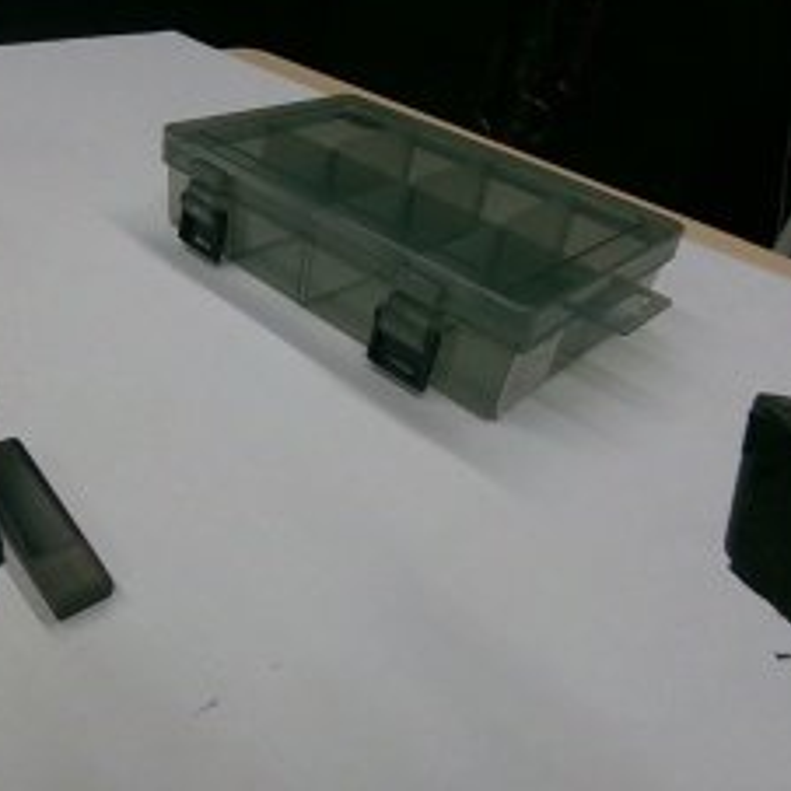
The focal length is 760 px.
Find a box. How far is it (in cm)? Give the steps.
Location: (491, 239)
Edges: (164, 153), (619, 335)
Size in the image = sqrt((619 - 164)^2 + (335 - 153)^2) = 490 px
True size: about 21.0 cm
Depth = focal length * true size / size in the image = 760 * 21.0 / 490 = 32.6 cm
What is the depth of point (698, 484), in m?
0.26
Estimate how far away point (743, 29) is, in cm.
141.0
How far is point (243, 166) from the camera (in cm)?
32.1
